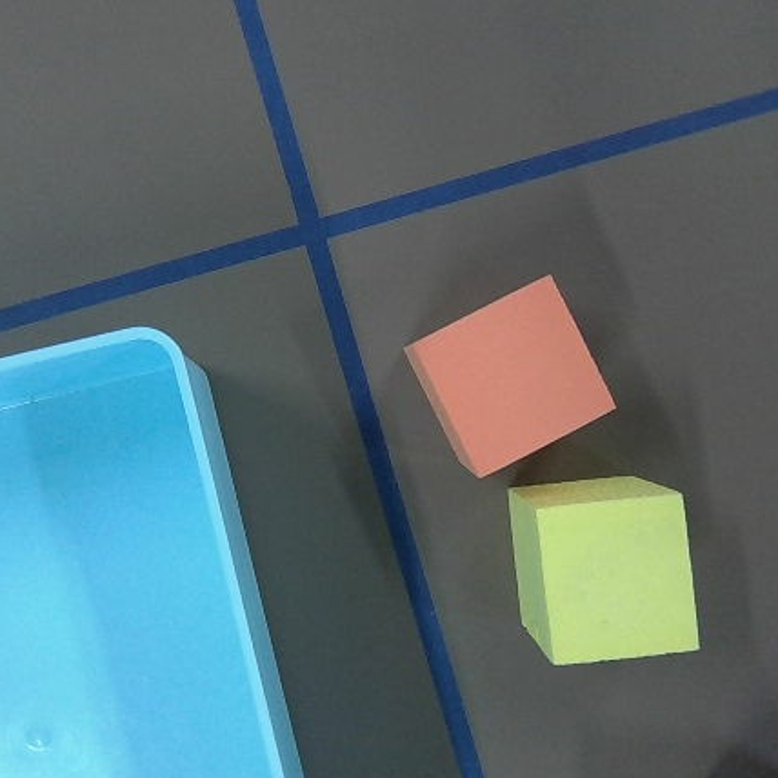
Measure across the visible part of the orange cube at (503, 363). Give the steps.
True size ~ 6.1 cm
Opposite edges: (477, 311), (545, 446)
Size in the image = sqrt((545 - 477)**2 + (446 - 311)**2) = 151 px
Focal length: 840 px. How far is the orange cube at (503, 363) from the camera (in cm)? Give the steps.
Distance from the camera = focal length * true size / size in the image = 840 * 6.1 / 151 = 33.9 cm
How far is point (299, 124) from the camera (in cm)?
39.2
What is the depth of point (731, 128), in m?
0.401
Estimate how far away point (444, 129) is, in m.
0.395
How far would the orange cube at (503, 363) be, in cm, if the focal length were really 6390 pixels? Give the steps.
Distance from the camera = focal length * true size / size in the image = 6390 * 6.1 / 151 = 258.1 cm
